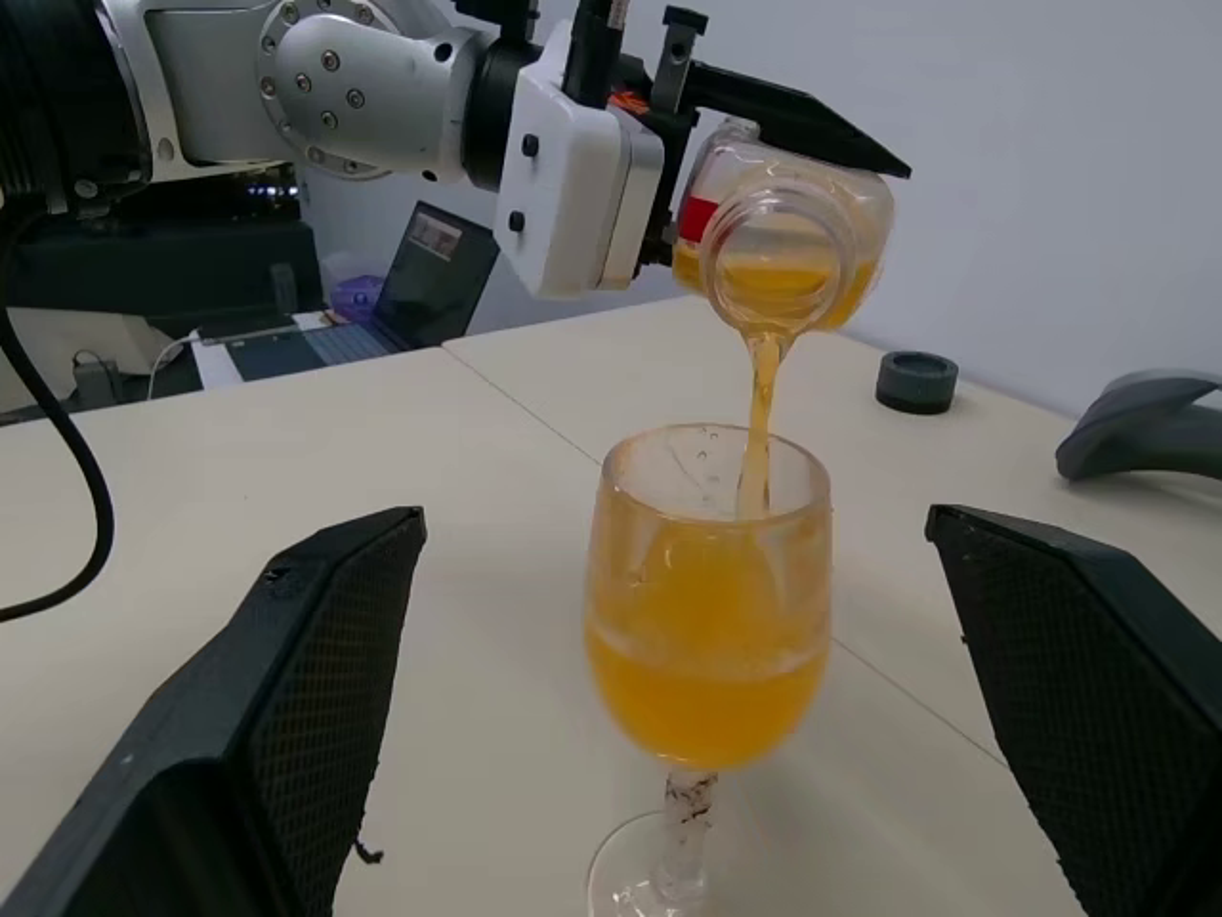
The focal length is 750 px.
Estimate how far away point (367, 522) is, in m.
0.093
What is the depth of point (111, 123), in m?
0.223
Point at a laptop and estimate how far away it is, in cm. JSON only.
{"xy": [440, 276], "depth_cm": 107.7}
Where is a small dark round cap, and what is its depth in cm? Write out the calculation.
Pixel: (913, 381)
Endpoints: (878, 376), (953, 389)
Size in the image = sqrt((953 - 878)^2 + (389 - 376)^2) = 76 px
True size: about 6.1 cm
Depth = focal length * true size / size in the image = 750 * 6.1 / 76 = 60.2 cm
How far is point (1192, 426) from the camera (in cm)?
47.4
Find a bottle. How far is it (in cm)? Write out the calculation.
Pixel: (783, 230)
Endpoints: (681, 201), (873, 281)
Size in the image = sqrt((873 - 681)^2 + (281 - 201)^2) = 208 px
True size: about 5.5 cm
Depth = focal length * true size / size in the image = 750 * 5.5 / 208 = 19.8 cm
